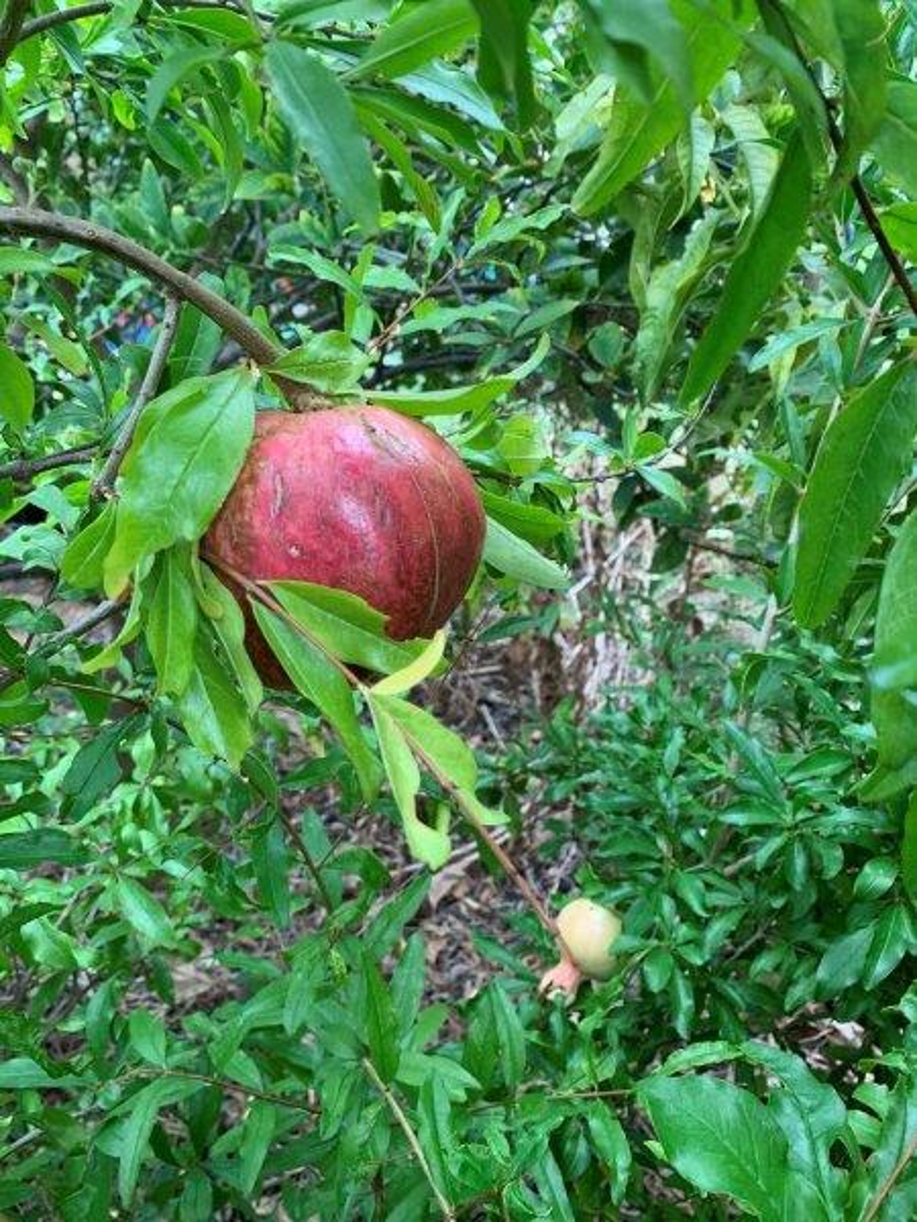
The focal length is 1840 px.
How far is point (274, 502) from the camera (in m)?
0.532
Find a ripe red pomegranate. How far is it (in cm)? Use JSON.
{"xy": [353, 518], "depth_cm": 53.2}
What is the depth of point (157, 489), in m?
0.518
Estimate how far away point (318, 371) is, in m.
0.572
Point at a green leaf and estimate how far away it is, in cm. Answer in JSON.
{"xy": [754, 271], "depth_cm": 46.7}
